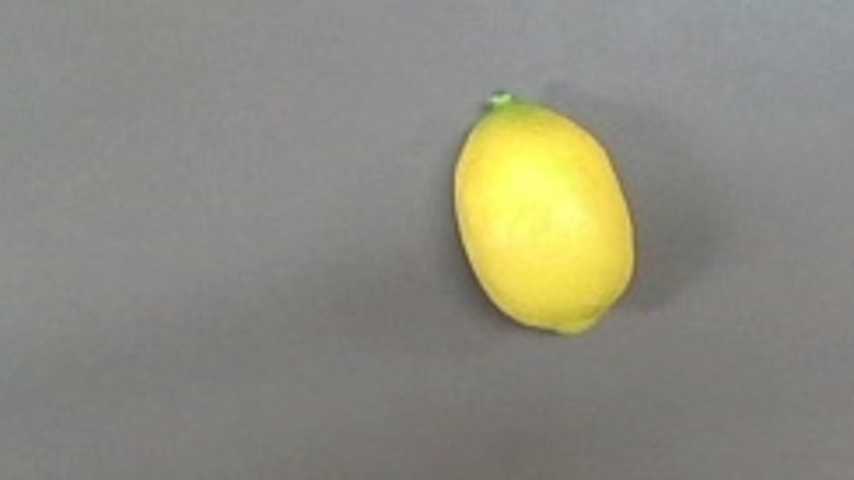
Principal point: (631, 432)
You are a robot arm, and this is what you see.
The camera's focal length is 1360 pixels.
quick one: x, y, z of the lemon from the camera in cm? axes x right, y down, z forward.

(-3.2, -7.9, 48.0)

